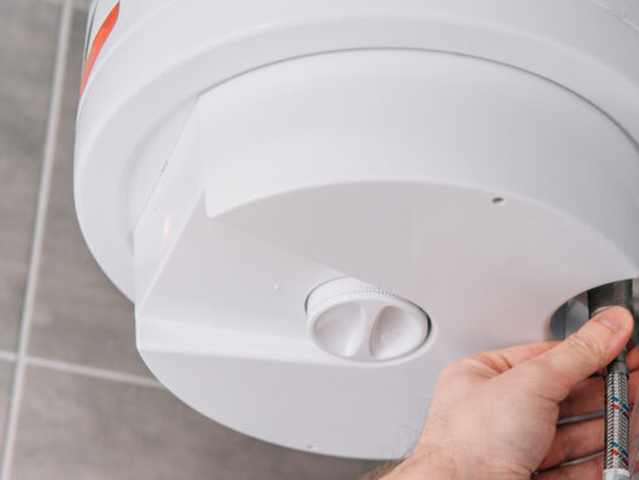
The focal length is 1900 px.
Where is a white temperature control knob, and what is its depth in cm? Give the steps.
Position in the image: (363, 321)
Endpoints: (306, 309), (427, 335)
Apparent size = √((427 − 306)² + (335 − 309)²) = 124 px
Actual size ≈ 6.5 cm
Depth = focal length × actual size / apparent size = 1900 × 6.5 / 124 = 99.6 cm
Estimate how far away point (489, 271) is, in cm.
94.6
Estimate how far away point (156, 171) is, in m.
0.977
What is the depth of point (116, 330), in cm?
122.6
